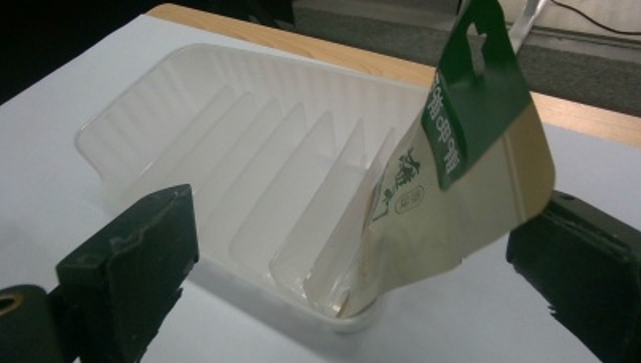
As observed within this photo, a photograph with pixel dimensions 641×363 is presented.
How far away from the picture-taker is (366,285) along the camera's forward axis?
17.4 cm

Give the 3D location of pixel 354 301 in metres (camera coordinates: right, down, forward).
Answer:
(0.019, 0.067, 0.194)

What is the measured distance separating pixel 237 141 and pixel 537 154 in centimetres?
21.8

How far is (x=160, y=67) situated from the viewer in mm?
283

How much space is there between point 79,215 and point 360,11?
1628 millimetres

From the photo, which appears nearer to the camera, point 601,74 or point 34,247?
point 34,247

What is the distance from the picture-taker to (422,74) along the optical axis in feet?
1.29

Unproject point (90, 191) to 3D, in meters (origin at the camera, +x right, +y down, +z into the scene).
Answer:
(-0.222, 0.009, 0.334)

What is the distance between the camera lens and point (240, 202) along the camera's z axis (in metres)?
0.25

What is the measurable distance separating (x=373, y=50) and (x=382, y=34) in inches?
4.74

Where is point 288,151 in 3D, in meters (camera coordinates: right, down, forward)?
(-0.025, -0.024, 0.275)

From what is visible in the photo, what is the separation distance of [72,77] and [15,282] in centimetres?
29.4

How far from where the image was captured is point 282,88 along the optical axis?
27.6cm

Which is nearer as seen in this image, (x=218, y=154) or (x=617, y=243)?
(x=617, y=243)

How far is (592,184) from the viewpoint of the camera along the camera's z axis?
0.26 meters

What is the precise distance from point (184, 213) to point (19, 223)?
34.8 centimetres

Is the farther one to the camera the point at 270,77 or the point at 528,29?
the point at 528,29

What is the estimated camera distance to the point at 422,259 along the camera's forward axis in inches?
4.86

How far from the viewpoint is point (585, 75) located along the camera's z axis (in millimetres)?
1217

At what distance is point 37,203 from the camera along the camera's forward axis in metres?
0.33

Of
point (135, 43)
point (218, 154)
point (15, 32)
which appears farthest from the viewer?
point (15, 32)

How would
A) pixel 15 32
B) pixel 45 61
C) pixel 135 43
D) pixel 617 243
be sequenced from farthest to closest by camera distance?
pixel 45 61
pixel 15 32
pixel 135 43
pixel 617 243

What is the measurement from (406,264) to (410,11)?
5.640ft
